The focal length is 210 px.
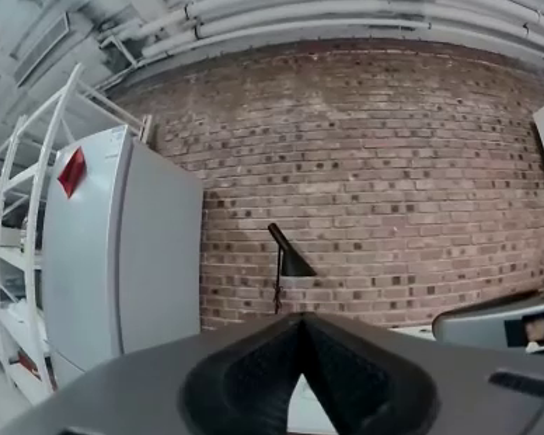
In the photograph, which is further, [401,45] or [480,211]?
[401,45]

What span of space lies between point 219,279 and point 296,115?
39.14 inches

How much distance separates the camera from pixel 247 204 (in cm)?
111.1

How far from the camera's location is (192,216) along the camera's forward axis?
39.86 inches

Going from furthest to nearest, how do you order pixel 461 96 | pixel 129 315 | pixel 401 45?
1. pixel 401 45
2. pixel 461 96
3. pixel 129 315

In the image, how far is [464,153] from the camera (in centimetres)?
85.0

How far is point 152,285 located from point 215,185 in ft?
2.065

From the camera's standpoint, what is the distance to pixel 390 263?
35.14 inches

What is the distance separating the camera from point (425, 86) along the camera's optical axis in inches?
37.44

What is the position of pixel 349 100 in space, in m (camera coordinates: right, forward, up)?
(0.431, 1.055, 0.673)

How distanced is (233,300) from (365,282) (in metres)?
0.663

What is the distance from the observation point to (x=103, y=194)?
0.589 meters

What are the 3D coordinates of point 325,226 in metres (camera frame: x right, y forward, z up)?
(0.260, 0.995, -0.045)

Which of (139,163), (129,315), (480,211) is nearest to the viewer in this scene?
(129,315)

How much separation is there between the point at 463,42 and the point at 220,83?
5.982 feet

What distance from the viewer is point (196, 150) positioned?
1.245 meters

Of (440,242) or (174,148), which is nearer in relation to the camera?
(440,242)

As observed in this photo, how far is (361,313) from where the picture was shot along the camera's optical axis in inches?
35.20

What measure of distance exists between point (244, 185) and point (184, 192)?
32.0 cm

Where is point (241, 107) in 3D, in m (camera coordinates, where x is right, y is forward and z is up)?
(-0.197, 1.217, 0.676)

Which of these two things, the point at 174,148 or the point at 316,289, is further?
the point at 174,148

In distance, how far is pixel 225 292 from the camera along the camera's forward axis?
1.073 metres

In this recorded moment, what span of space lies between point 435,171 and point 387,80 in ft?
2.065
